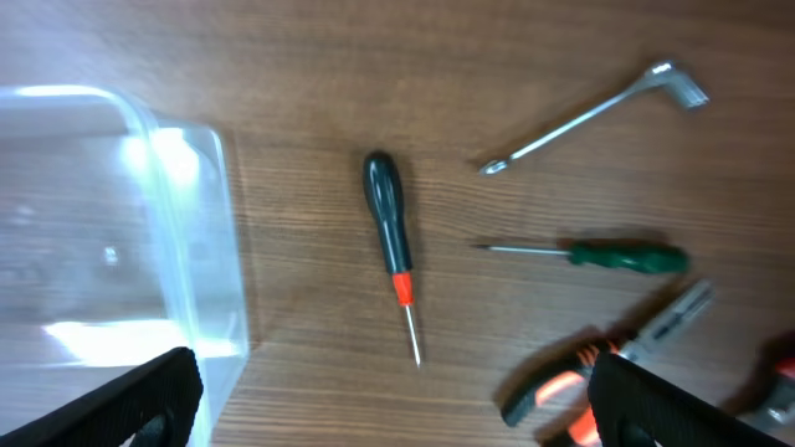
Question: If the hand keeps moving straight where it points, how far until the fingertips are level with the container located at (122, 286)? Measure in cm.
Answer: ~15.5 centimetres

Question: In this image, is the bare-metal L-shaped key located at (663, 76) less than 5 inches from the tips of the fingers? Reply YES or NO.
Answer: NO

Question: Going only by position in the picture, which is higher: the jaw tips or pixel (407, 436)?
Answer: the jaw tips

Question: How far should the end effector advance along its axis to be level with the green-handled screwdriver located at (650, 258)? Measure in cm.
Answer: ~14.8 centimetres

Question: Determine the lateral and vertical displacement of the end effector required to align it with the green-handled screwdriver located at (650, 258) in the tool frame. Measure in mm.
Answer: 160 millimetres to the right; 54 millimetres down

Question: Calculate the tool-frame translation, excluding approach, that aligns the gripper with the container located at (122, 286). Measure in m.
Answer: 0.185 metres to the left; 0.081 metres down

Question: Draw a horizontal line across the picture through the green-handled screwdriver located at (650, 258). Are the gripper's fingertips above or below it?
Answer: below

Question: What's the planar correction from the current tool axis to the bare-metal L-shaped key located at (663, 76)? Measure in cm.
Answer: 15.8 centimetres to the right; 5.2 centimetres up

